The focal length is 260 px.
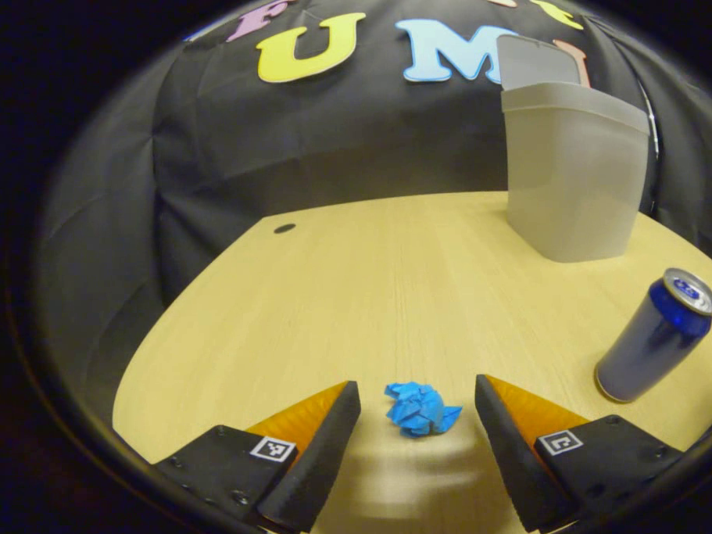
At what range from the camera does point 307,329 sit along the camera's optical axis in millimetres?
260

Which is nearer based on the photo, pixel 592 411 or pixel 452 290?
pixel 592 411

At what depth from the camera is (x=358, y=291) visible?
11.96 inches

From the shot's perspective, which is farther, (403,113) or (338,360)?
(403,113)

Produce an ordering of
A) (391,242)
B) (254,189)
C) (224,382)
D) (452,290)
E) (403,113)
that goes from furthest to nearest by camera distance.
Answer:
(254,189)
(403,113)
(391,242)
(452,290)
(224,382)

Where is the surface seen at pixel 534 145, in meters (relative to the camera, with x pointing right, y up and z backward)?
(0.231, 0.200, -0.240)

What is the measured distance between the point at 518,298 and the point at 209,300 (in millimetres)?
442

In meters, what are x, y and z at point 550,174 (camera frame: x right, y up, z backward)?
(0.243, 0.145, -0.232)

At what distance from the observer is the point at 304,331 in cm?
25.7

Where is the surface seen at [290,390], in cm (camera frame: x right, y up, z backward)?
(-6.4, -11.9, -19.1)

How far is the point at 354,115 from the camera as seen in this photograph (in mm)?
562

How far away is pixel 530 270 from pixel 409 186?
0.491 metres

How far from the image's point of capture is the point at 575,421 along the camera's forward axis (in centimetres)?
5.5

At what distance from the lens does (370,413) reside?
0.515 ft

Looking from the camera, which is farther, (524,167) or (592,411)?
(524,167)

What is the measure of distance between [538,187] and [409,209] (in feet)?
1.050

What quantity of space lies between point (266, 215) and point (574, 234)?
2.632ft

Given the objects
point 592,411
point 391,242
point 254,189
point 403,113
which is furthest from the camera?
point 254,189

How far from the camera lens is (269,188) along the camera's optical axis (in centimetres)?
71.4

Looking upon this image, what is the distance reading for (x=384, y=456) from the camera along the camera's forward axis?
0.397 feet

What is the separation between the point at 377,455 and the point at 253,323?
0.222 metres

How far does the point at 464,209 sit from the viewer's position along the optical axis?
0.511 m

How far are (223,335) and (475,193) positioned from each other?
69.7 cm
